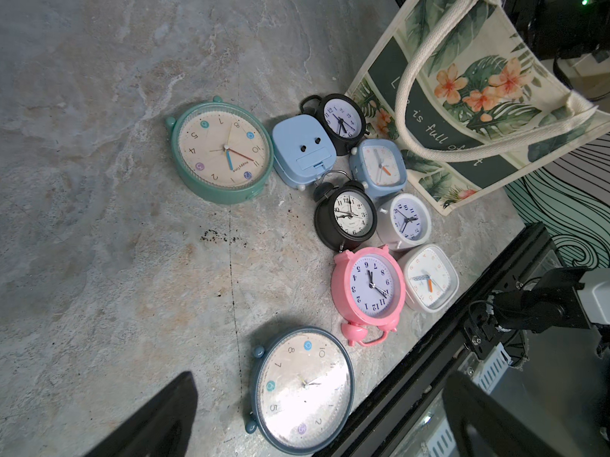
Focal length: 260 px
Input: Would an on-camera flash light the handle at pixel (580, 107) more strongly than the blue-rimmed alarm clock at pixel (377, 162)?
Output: yes
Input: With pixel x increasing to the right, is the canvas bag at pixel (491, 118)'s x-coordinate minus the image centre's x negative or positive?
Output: positive
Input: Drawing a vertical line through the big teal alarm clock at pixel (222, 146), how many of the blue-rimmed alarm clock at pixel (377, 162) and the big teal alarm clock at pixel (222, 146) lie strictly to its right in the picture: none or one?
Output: one
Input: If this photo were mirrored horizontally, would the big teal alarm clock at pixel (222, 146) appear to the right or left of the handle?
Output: right
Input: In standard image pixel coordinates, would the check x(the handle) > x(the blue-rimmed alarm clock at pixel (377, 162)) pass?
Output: yes
